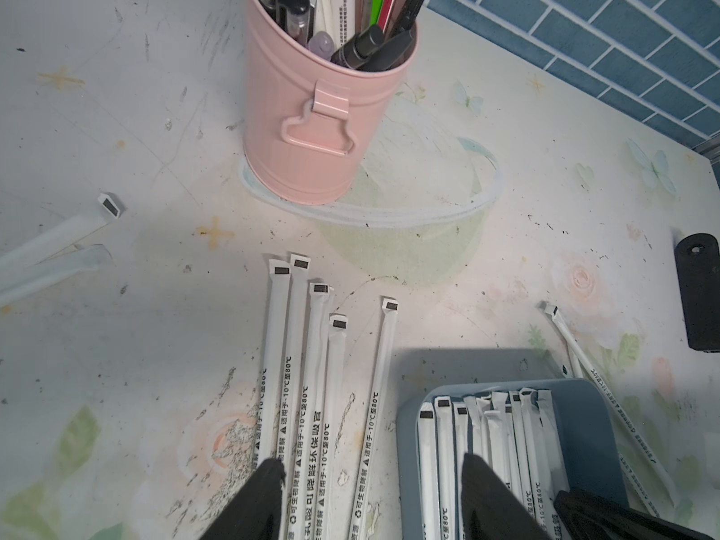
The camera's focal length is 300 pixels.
To be level with the pink cup @ (316,105), the gripper must still advance 11.3 cm.
For the fingers to line up with the pink cup @ (316,105), the hand should shift 2.8 cm left.
To point straight at the pink cup @ (316,105), the robot's hand shifts in its camera picture up.
